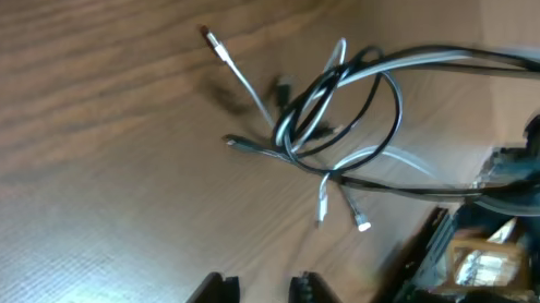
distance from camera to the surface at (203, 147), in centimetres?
roughly 30.2 cm
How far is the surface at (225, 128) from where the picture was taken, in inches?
roughly 12.5 in
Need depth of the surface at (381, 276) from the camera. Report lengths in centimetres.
roughly 51.2 cm
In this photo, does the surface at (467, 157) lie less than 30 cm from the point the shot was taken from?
no
